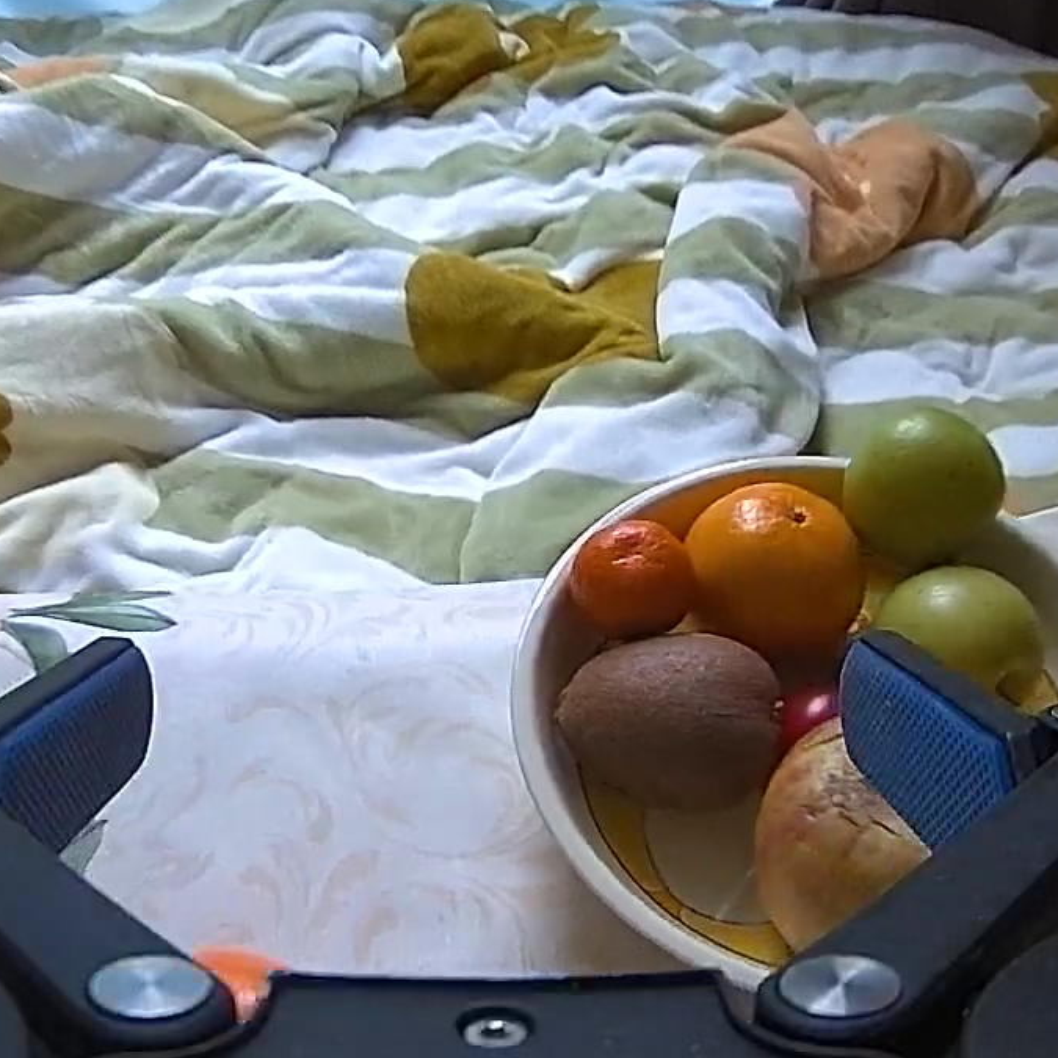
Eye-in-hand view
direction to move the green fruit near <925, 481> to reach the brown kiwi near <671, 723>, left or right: left
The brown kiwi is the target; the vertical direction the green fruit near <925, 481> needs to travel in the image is down.
